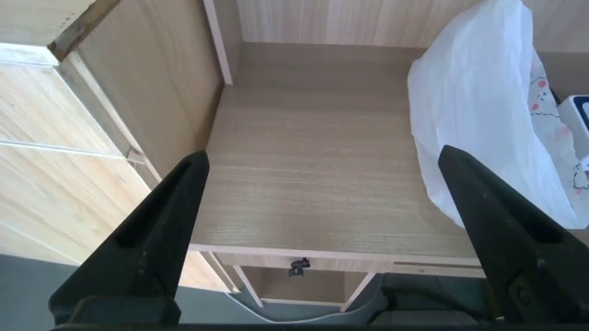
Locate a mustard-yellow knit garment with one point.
No mustard-yellow knit garment in this image
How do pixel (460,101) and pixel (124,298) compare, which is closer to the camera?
Pixel (124,298)
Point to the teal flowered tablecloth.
Not in this picture
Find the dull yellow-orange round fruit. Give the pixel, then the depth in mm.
Not in frame
